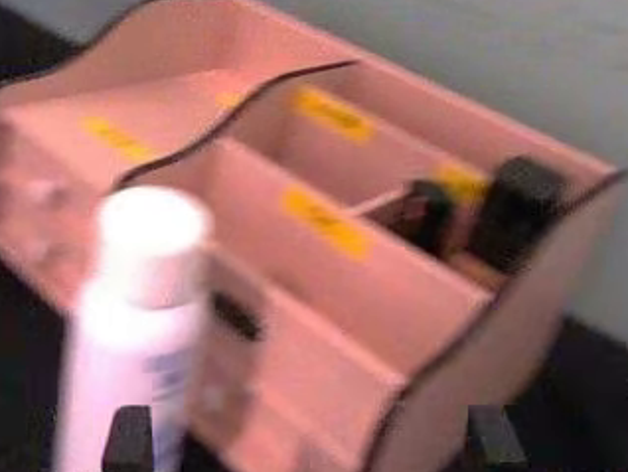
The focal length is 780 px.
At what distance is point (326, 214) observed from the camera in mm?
361

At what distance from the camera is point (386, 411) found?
27.9 centimetres

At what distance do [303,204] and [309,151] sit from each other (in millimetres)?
75

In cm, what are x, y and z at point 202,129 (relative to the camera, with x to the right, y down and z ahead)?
(-6.5, -6.2, 44.7)

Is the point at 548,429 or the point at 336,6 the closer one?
the point at 548,429

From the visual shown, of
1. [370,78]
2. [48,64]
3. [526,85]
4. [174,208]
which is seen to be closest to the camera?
[174,208]

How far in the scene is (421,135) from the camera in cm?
44.8

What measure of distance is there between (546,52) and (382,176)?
6.20 inches

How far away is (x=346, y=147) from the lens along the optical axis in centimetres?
41.9

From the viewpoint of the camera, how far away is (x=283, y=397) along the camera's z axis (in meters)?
0.330

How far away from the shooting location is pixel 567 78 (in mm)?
485

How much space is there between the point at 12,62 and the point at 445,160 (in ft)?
1.483

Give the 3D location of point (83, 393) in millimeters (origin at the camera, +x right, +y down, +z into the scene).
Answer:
(-78, 53, 262)

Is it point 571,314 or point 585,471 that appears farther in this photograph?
point 571,314

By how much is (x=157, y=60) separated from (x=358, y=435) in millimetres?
283

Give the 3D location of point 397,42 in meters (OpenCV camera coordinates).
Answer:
(0.059, -0.136, 0.542)

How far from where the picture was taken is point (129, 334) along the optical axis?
0.244 m

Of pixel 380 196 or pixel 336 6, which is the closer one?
pixel 380 196

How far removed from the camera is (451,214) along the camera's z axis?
0.354 meters

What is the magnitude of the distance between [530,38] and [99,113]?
0.269m

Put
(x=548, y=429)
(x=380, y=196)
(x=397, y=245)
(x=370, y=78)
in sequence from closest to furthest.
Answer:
(x=397, y=245) → (x=380, y=196) → (x=548, y=429) → (x=370, y=78)

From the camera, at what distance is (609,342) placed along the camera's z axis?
508 mm

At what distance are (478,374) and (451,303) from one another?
1.40 inches
